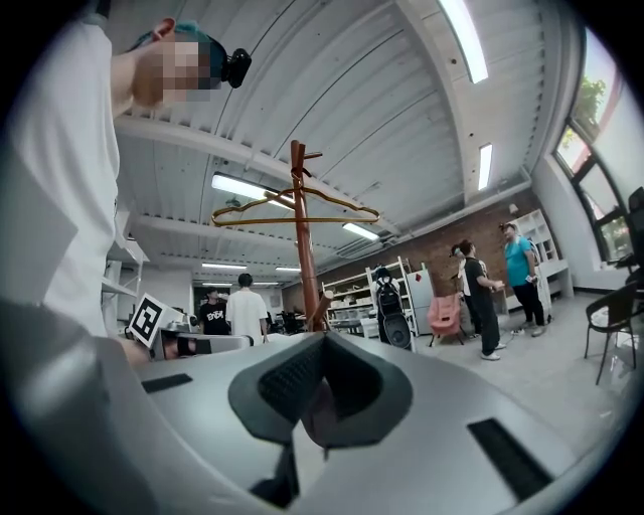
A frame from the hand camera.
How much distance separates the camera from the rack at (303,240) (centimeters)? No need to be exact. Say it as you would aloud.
thirty-five centimetres
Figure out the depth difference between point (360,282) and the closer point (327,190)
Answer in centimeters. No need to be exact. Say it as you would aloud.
two hundred fifty-six centimetres
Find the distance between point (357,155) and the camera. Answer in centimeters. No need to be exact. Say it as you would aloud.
one hundred seventy-six centimetres
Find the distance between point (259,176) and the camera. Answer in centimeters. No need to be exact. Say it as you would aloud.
one hundred eighty-two centimetres
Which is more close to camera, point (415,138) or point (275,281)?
point (415,138)
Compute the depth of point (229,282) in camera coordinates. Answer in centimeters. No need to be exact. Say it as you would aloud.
five hundred sixteen centimetres
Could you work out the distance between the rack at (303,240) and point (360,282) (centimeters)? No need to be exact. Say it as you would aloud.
four hundred sixty-two centimetres
